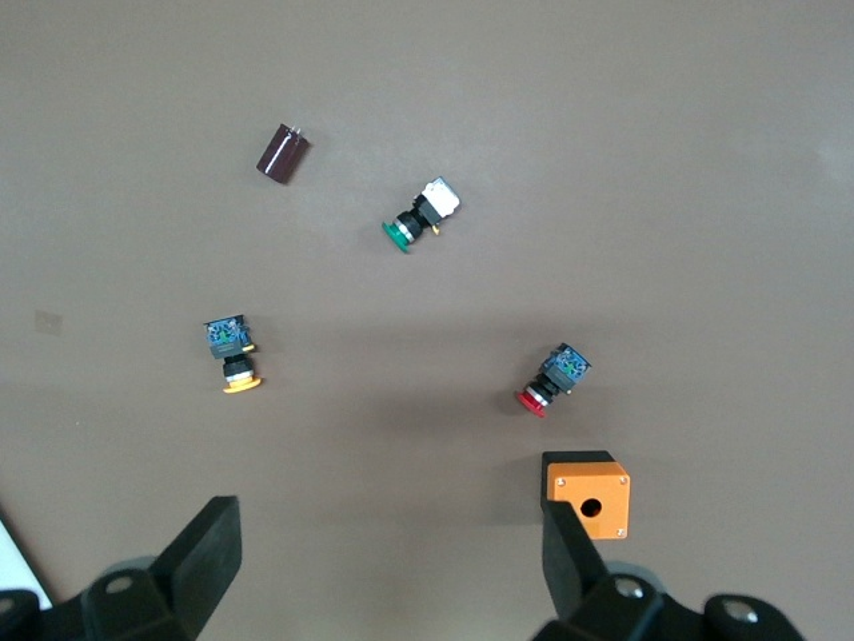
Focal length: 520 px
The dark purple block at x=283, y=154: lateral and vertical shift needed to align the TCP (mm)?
130 mm left; 184 mm up
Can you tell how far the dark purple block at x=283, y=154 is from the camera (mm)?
~505 mm
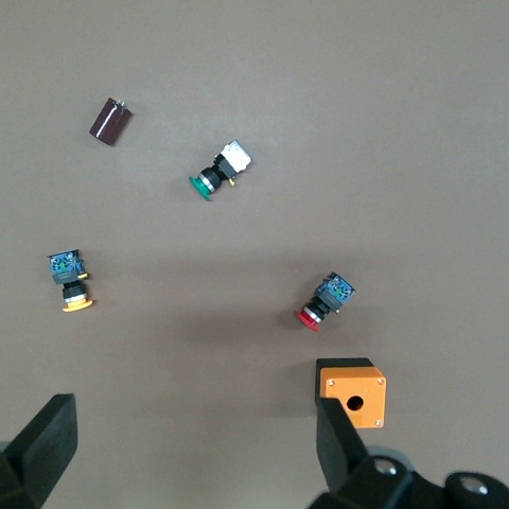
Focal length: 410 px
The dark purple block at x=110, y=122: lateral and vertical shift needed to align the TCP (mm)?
130 mm left; 184 mm up
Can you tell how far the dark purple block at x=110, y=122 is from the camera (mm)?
~505 mm
